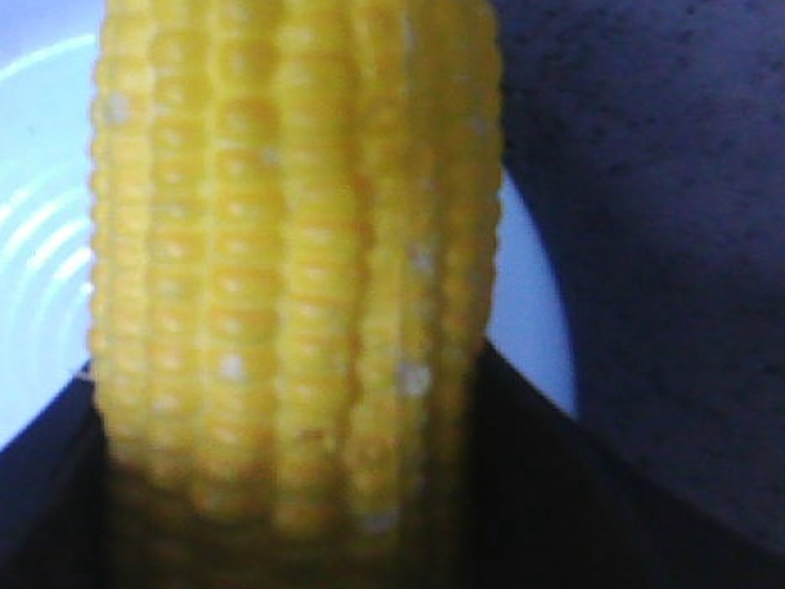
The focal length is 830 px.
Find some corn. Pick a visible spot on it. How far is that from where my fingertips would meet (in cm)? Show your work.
Where the fingertips would meet: at (298, 404), depth ≈ 11.7 cm
Corn: at (295, 108), depth ≈ 8.1 cm
Ahead = object depth - fingertip depth = 8.1 - 11.7 = -3.6 cm
Right of the fingertips ≈ -0.1 cm
Down from the fingertips ≈ -3.9 cm
Straight-line distance = sqrt(ahead^2 + right^2 + down^2) = sqrt((-3.6)^2 + (-0.1)^2 + (-3.9)^2) = 5.3 cm
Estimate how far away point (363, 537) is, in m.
0.08
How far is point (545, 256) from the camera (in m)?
0.17
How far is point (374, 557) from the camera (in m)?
0.08
